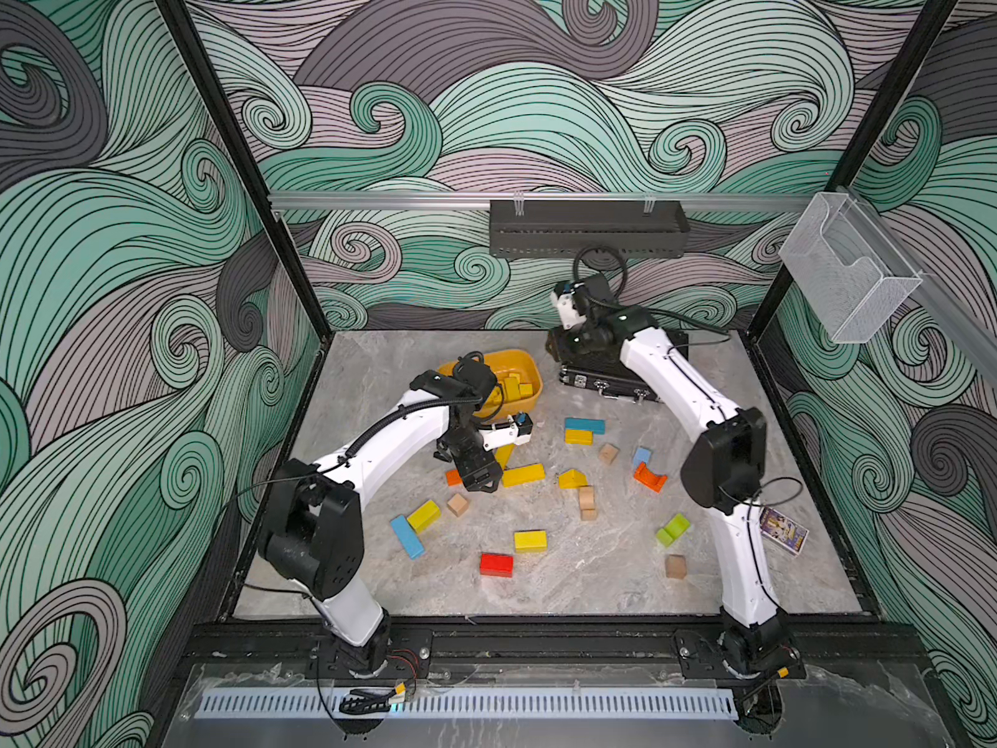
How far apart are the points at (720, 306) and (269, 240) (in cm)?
113.4
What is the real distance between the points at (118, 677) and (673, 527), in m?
0.901
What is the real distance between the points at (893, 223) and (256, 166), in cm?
122.3
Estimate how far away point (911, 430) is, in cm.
79.3
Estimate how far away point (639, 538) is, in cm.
87.8
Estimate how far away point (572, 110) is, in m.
0.847
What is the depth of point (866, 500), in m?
0.889
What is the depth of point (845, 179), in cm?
91.8
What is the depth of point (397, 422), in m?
0.553
